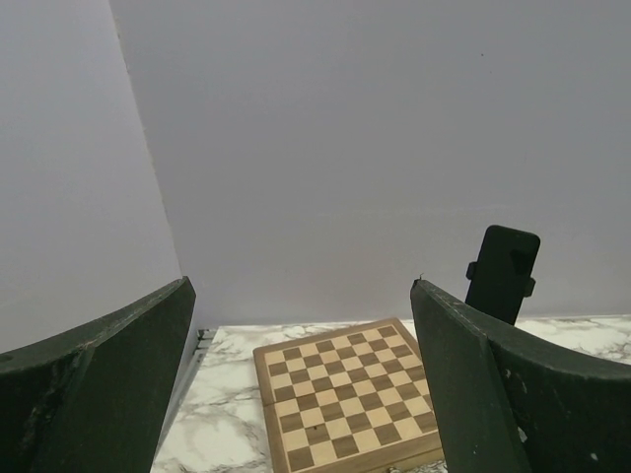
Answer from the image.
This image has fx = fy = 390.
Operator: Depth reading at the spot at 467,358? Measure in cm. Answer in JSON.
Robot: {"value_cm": 9.5}
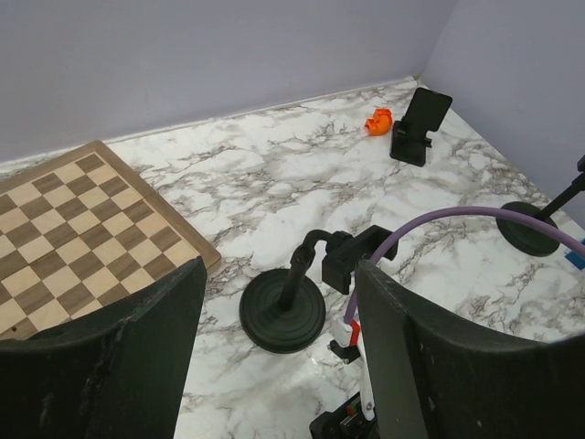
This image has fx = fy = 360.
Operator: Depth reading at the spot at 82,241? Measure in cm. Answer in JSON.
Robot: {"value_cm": 44.8}
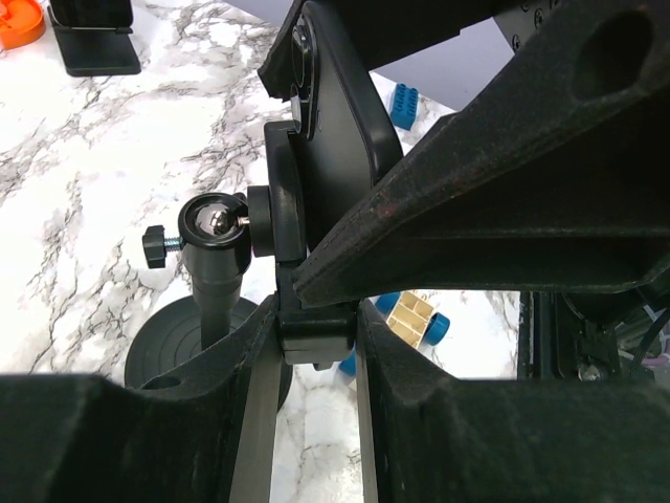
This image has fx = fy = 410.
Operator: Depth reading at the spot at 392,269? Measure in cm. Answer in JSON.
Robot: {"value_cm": 9.5}
